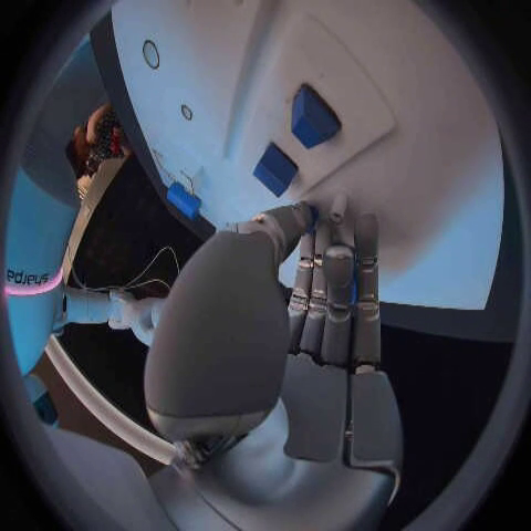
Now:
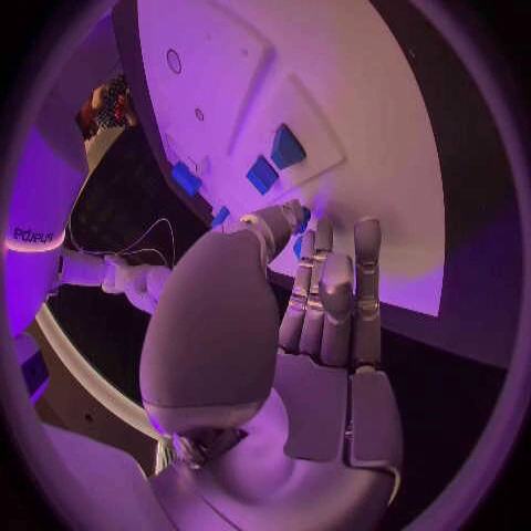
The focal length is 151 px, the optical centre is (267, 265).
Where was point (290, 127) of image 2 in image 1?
[315, 87]
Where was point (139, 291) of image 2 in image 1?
[145, 325]
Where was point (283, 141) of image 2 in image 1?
[309, 104]
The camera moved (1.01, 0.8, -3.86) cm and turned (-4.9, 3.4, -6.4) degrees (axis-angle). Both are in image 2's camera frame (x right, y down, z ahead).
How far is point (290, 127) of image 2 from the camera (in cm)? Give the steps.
Same point in image 1: (315, 87)
Lens distortion: too large to triangulate
Estimated depth ~ 8.1 cm
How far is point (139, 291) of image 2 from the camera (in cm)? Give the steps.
Same point in image 1: (145, 325)
Lens distortion: too large to triangulate
Estimated depth ~ 31.9 cm
